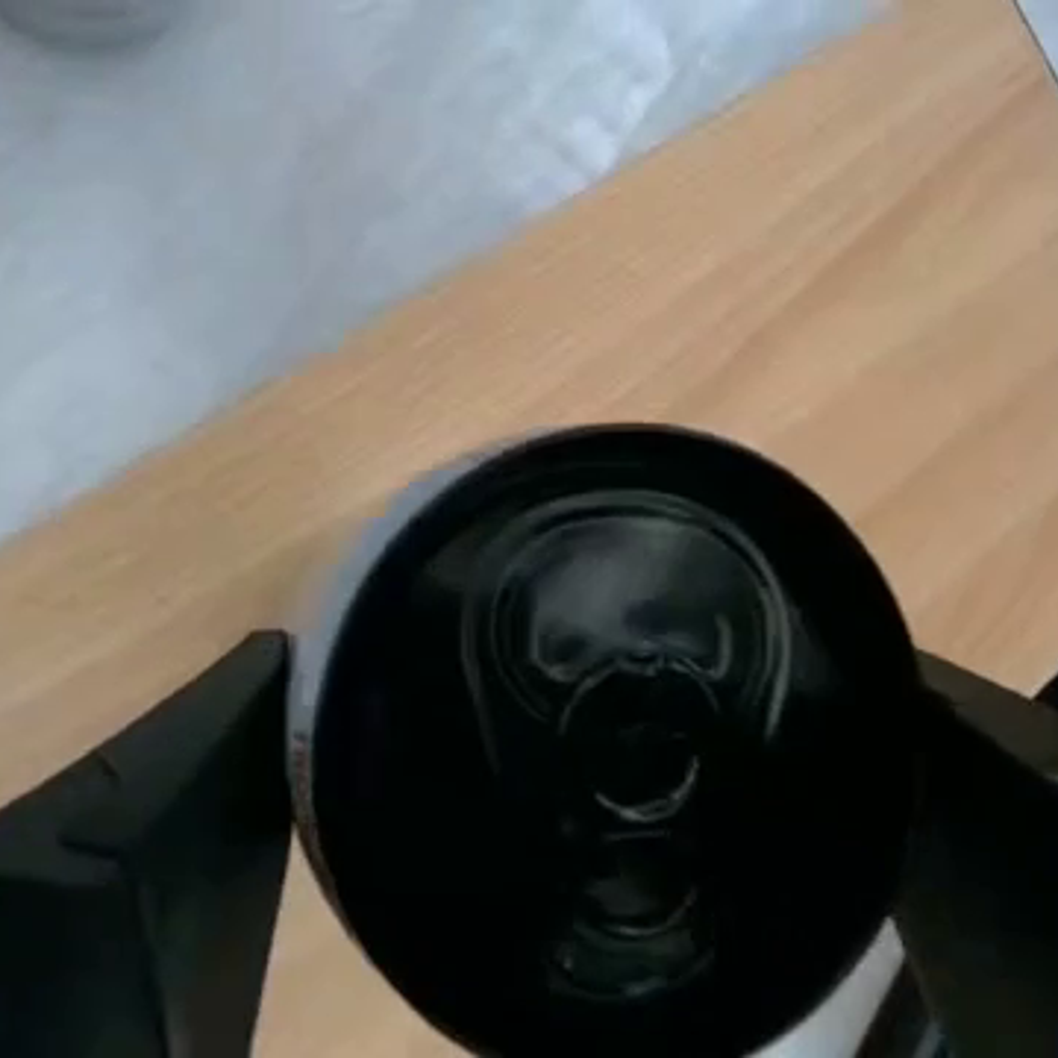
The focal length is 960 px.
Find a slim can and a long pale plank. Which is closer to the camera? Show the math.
Slim can: at (601, 759), depth: about 8.6 cm
Long pale plank: at (853, 289), depth: about 27.6 cm
Comparison: 8.6 < 27.6
Closer to the camera: slim can
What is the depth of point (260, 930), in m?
0.087
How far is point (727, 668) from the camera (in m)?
0.087
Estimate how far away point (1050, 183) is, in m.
0.302
